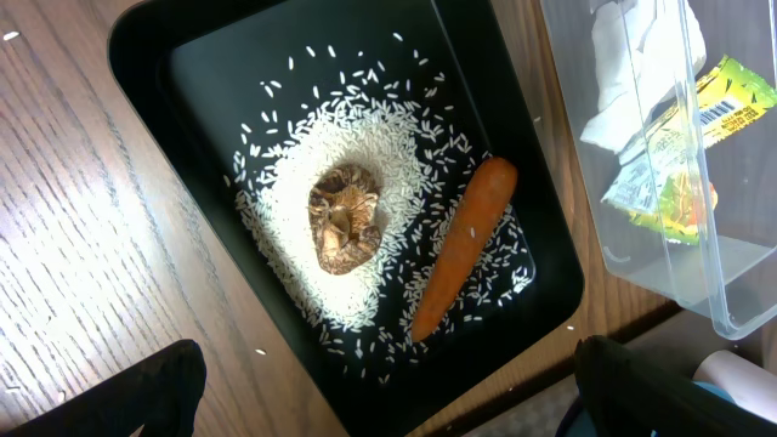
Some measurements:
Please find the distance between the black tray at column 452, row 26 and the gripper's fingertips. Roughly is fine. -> Right now, the black tray is 9 inches from the gripper tips.
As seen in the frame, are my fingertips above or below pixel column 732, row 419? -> The fingertips appear above pixel column 732, row 419 in the frame.
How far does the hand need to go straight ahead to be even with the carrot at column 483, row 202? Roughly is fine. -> Only counting the approach direction, the carrot is forward of the fingertip plane by 6 inches.
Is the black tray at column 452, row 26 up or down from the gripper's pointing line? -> In the tool frame, pointing straight at the black tray at column 452, row 26 requires the gripper to move up.
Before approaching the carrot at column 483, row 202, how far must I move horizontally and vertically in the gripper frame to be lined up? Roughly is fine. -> In the gripper's own frame, pointing the fingers straight at the carrot at column 483, row 202 calls for a shift of 2 inches right and 1 inch down.
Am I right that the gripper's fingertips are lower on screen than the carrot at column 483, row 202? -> Yes.
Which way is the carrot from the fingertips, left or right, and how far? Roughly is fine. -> The lateral shift required before the jaws line up with the carrot is 2 inches right.
